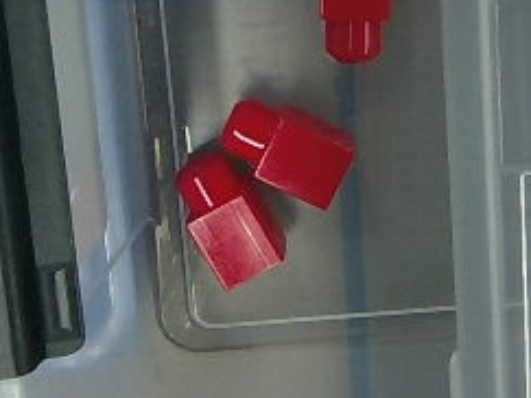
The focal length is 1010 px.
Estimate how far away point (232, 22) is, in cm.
46.6
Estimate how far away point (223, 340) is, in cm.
49.3
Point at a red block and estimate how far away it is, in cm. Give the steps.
Location: (234, 228)
Edges: (191, 161), (261, 272)
Span in the image = √((261 − 191)² + (272 − 161)²) = 131 px
Real span ≈ 5.8 cm
Distance = focal length × real span / span in the image = 1010 × 5.8 / 131 = 44.7 cm
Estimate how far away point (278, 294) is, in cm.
48.9
